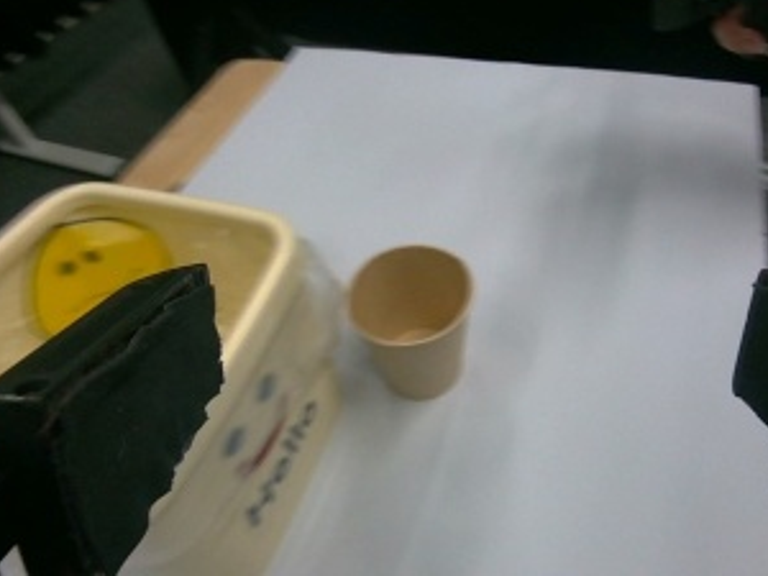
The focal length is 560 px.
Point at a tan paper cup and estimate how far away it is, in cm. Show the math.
Position in the image: (410, 288)
Edge pixels: (397, 394), (416, 246)
Size in the image = sqrt((416 - 397)**2 + (394 - 246)**2) = 149 px
Actual size ~ 9.4 cm
Depth = focal length * actual size / size in the image = 560 * 9.4 / 149 = 35.3 cm
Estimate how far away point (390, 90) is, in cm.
59.8
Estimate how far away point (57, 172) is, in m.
1.683
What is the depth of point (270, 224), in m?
0.267
